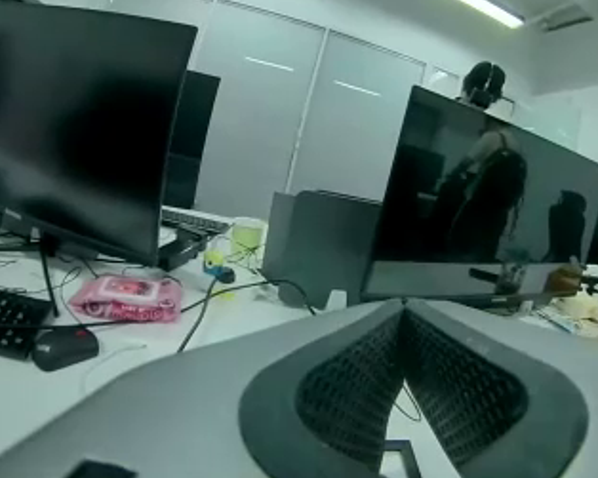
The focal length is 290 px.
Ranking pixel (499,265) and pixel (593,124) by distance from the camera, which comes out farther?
pixel (593,124)

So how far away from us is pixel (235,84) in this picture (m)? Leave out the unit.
2.72

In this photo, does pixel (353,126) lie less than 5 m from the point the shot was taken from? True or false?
true

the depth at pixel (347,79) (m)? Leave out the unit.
2.68

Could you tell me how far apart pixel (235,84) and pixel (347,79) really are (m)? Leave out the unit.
1.17

